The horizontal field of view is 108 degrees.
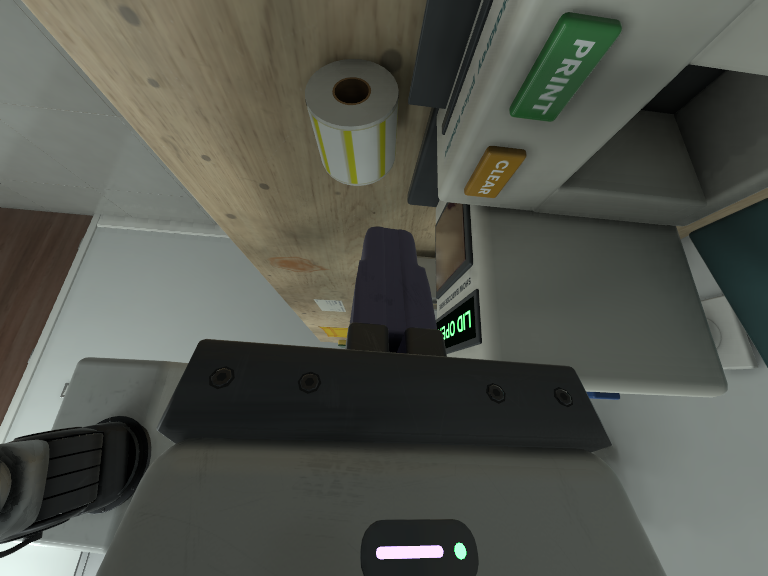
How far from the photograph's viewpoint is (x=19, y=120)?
134.6cm

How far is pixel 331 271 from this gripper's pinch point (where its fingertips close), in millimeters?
444

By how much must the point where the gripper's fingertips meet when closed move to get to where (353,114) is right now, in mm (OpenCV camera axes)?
(-18, -95, 43)

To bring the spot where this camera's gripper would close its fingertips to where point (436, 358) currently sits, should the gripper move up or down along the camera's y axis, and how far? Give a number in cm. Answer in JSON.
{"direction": "down", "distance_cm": 3.0}

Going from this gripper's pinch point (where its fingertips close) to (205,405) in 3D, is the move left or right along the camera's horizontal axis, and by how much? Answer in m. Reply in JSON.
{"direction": "left", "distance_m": 0.034}

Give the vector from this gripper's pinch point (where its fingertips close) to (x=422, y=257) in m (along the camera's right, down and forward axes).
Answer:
(0.061, -0.036, 0.312)

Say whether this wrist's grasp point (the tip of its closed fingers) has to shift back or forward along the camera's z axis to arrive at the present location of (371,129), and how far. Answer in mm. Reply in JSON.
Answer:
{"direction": "forward", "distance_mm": 45}

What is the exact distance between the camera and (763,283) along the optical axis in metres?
0.16

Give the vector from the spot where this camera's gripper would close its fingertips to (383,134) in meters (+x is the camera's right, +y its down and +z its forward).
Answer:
(0.000, -0.088, 0.054)

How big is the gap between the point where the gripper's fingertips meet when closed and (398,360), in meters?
0.07

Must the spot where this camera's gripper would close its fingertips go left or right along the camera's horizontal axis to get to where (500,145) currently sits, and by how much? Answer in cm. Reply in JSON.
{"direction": "right", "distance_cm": 5.7}

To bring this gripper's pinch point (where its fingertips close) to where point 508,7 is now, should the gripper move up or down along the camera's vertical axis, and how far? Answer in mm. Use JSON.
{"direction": "up", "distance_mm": 84}

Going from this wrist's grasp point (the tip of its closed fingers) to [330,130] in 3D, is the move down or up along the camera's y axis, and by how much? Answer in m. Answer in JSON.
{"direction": "up", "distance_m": 0.086}

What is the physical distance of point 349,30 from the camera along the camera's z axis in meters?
0.17

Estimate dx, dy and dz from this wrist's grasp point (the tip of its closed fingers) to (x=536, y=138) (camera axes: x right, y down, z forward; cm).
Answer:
(7.2, -5.7, 0.0)

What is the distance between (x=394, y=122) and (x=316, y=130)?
0.172ft

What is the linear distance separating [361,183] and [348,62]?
77 millimetres

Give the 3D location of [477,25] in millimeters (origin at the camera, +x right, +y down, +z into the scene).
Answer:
(41, -115, 122)

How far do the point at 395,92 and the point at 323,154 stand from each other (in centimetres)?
6.4

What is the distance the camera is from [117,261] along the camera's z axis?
203.8 cm
